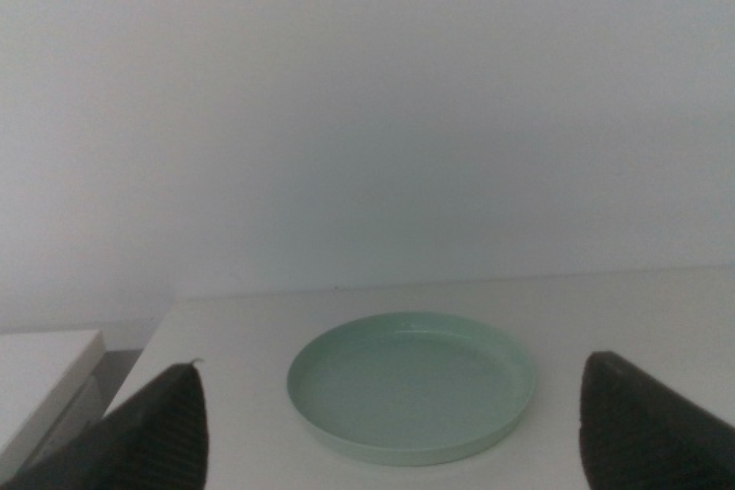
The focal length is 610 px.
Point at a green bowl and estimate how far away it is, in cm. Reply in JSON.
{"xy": [413, 385], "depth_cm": 47.3}
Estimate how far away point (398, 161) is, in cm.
60.5
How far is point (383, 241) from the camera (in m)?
0.637
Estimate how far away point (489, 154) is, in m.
0.606
